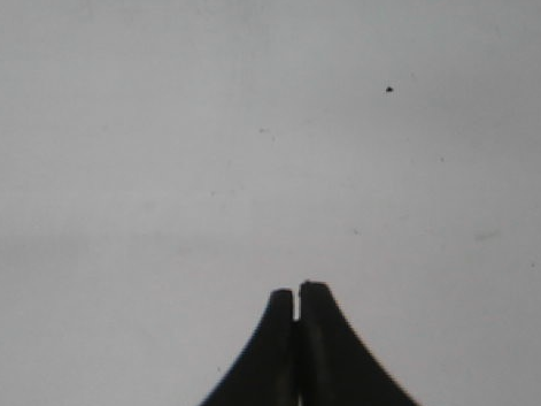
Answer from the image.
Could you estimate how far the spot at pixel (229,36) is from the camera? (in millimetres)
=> The spot at pixel (229,36) lies at roughly 425 millimeters from the camera.
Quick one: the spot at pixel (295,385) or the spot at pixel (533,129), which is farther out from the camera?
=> Of the pair the spot at pixel (533,129) and the spot at pixel (295,385), the one farther out is the spot at pixel (533,129).
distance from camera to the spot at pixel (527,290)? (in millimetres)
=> The camera is separated from the spot at pixel (527,290) by 345 millimeters.
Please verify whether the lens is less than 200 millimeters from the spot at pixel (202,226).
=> no
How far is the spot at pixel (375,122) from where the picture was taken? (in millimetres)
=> The z-distance from the camera to the spot at pixel (375,122) is 393 millimeters.
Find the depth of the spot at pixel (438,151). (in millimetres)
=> The z-distance from the camera to the spot at pixel (438,151) is 383 millimeters.
